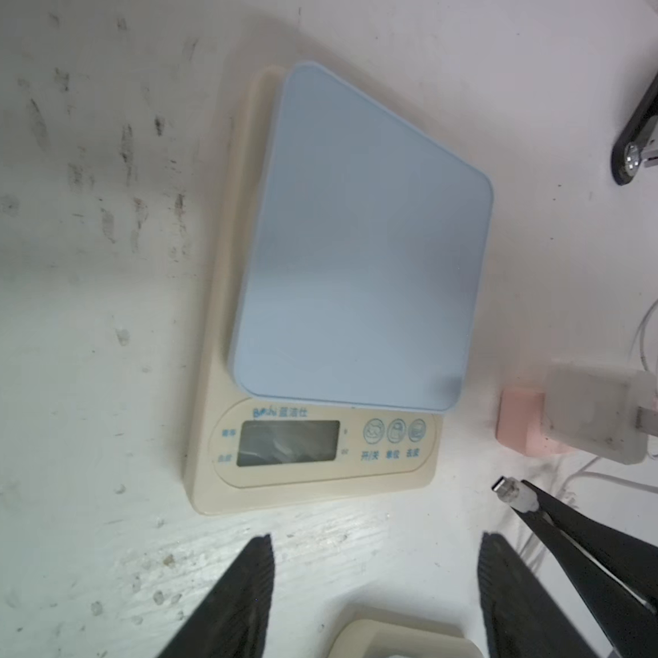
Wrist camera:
How far should you strafe to line up with the electronic scale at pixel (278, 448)? Answer in cm. left by 4.5
What is the depth gap between the gripper fingertips and the electronic scale, along the approach direction only? Answer in cm. Leave out the unit. 6.9
Can you confirm the white charger block at pixel (598, 395) lies to the right of the end effector? yep
What's the along-axis gap between the gripper tips and the white charger block at pixel (598, 395)? Answer in cm. Leave out the unit. 13.8
